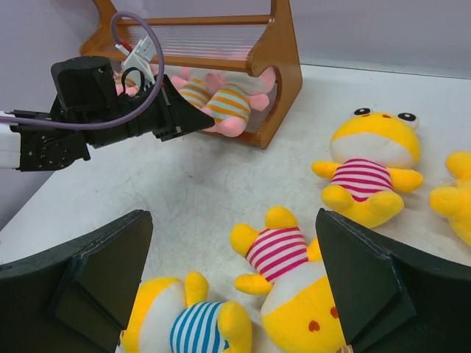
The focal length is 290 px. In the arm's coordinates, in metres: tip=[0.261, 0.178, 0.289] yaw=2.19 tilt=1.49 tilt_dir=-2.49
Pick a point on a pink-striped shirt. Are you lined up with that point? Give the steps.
Pink-striped shirt: at (278, 250)
Where the gripper would land if lowered straight down: (296, 300)
Gap right in the picture ~ -0.018 m
Gap up in the picture ~ 0.063 m
Picture right, in the arm's axes = (cos(yaw), sin(yaw)) = (cos(2.19), sin(2.19)) = (-0.580, 0.814)
Picture up, in the arm's axes = (-sin(yaw), cos(yaw)) = (-0.814, -0.580)
Move = gap right * picture right + gap up * picture up = -0.018 * (-0.580, 0.814) + 0.063 * (-0.814, -0.580) = (-0.041, -0.051) m
Goal = tip + move = (0.261, 0.178) + (-0.041, -0.051) = (0.220, 0.127) m
Distance to move = sqrt((-0.041)**2 + (-0.051)**2) = 0.065 m
Lined up (within 0.02 m)? 0.065 >= 0.02, so no
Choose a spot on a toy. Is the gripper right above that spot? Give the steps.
Toy: at (375, 147)
Where the gripper would land if lowered straight down: (296, 300)
Gap right in the picture ~ 0.128 m
Gap up in the picture ~ 0.186 m
Picture right, in the arm's axes = (cos(yaw), sin(yaw)) = (cos(2.19), sin(2.19)) = (-0.580, 0.814)
Picture up, in the arm's axes = (-sin(yaw), cos(yaw)) = (-0.814, -0.580)
Move = gap right * picture right + gap up * picture up = 0.128 * (-0.580, 0.814) + 0.186 * (-0.814, -0.580) = (-0.226, -0.004) m
Goal = tip + move = (0.261, 0.178) + (-0.226, -0.004) = (0.035, 0.174) m
Distance to move = sqrt((-0.226)**2 + (-0.004)**2) = 0.226 m
Lined up (within 0.02 m)? 0.226 >= 0.02, so no
